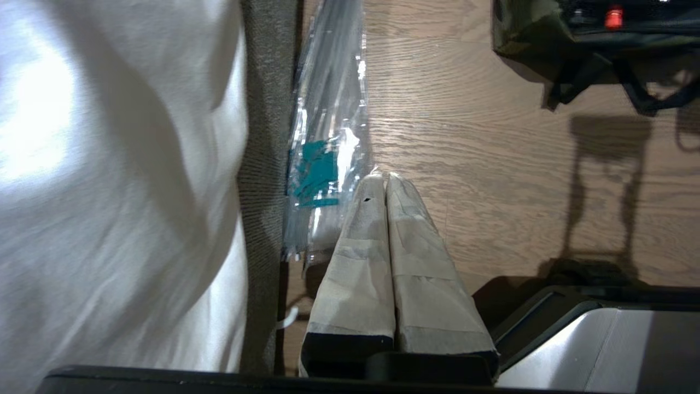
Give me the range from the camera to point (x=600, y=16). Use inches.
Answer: 17.6
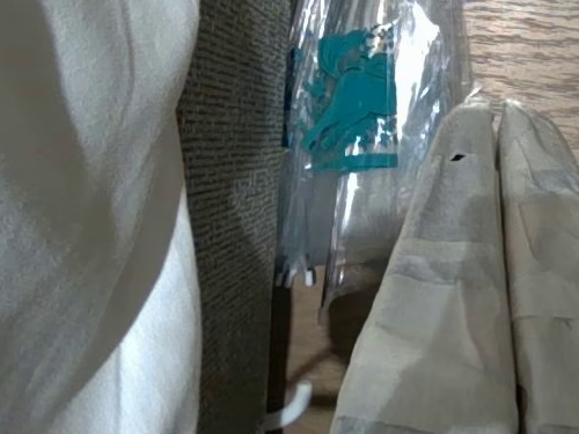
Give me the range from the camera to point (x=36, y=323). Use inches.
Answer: 8.2
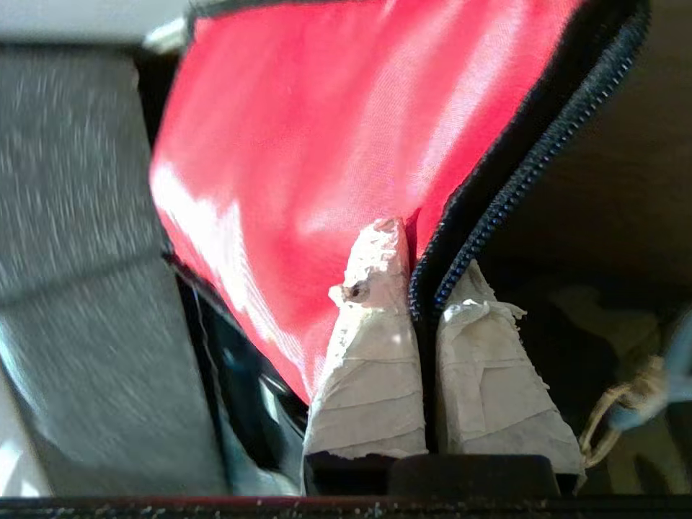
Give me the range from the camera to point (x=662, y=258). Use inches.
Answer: 9.8
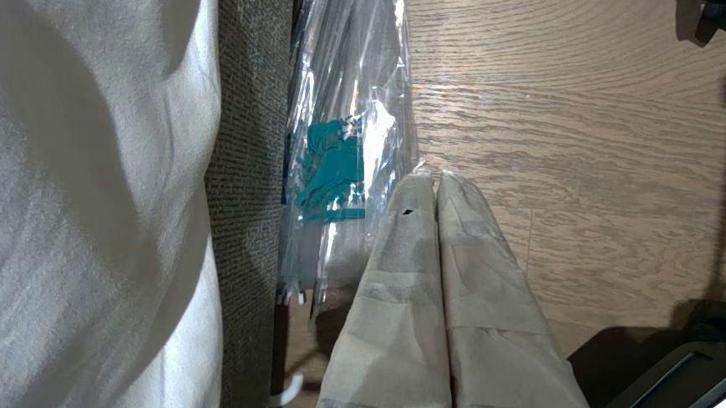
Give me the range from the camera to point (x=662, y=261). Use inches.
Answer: 23.6
